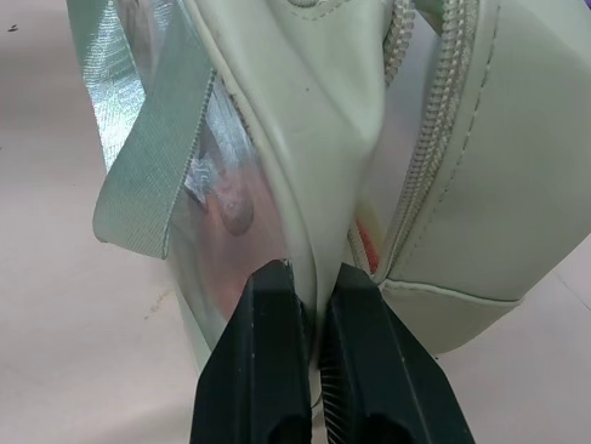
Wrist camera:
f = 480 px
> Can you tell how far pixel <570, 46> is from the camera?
Depth: 87 millimeters.
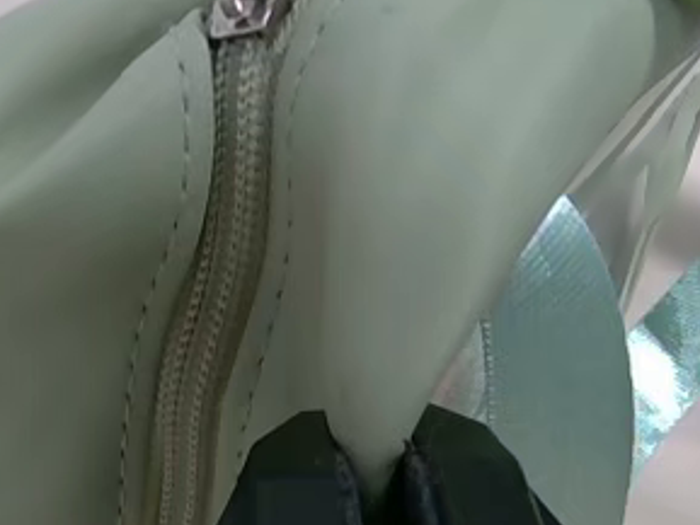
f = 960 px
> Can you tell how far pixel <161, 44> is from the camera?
Depth: 106 millimeters.
